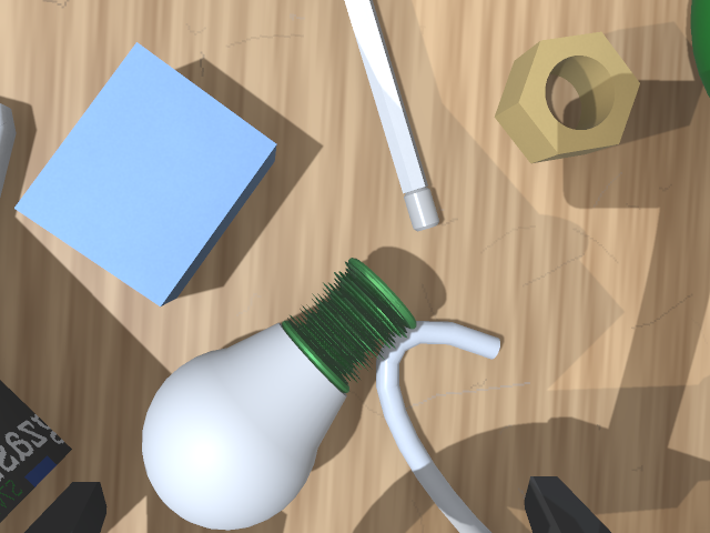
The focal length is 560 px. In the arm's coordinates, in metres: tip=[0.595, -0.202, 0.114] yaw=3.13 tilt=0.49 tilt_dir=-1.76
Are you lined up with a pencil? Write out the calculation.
Pencil: pixel (393, 113)
Spot straight below the gripper: (307, 450)
Gap right in the image ≈ 0.025 m
Gap up in the image ≈ 0.099 m
Image right, in the arm's axes = (cos(yaw), sin(yaw)) = (cos(3.13), sin(3.13)) = (-1.000, 0.012)
Image up, in the arm's axes = (-sin(yaw), cos(yaw)) = (-0.012, -1.000)
Move = gap right × image right + gap up × image up = 0.025 × (-1.000, 0.012) + 0.099 × (-0.012, -1.000) = (-0.026, -0.099) m
Target = tip + move = (0.595, -0.202) + (-0.026, -0.099) = (0.569, -0.301) m
Distance to move = √((-0.026)² + (-0.099)²) = 0.102 m
Lined up (within 0.02 m)? 0.102 ≥ 0.02, so no
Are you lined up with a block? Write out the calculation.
Block: pixel (149, 177)
Spot straight below the gripper: (307, 450)
Gap right in the image ≈ -0.040 m
Gap up in the image ≈ 0.078 m
Image right, in the arm's axes = (cos(yaw), sin(yaw)) = (cos(3.13), sin(3.13)) = (-1.000, 0.012)
Image up, in the arm's axes = (-sin(yaw), cos(yaw)) = (-0.012, -1.000)
Move = gap right × image right + gap up × image up = -0.040 × (-1.000, 0.012) + 0.078 × (-0.012, -1.000) = (0.039, -0.078) m
Target = tip + move = (0.595, -0.202) + (0.039, -0.078) = (0.634, -0.280) m
Distance to move = √(0.039² + (-0.078)²) = 0.087 m
Lined up (within 0.02 m)? 0.087 ≥ 0.02, so no
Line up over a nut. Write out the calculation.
Nut: pixel (592, 86)
Spot straight below the gripper: (307, 450)
Gap right in the image ≈ 0.086 m
Gap up in the image ≈ 0.109 m
Image right, in the arm's axes = (cos(yaw), sin(yaw)) = (cos(3.13), sin(3.13)) = (-1.000, 0.012)
Image up, in the arm's axes = (-sin(yaw), cos(yaw)) = (-0.012, -1.000)
Move = gap right × image right + gap up × image up = 0.086 × (-1.000, 0.012) + 0.109 × (-0.012, -1.000) = (-0.087, -0.108) m
Target = tip + move = (0.595, -0.202) + (-0.087, -0.108) = (0.508, -0.310) m
Distance to move = √((-0.087)² + (-0.108)²) = 0.139 m
Lined up to begin with (within 0.02 m)? 0.139 ≥ 0.02, so no
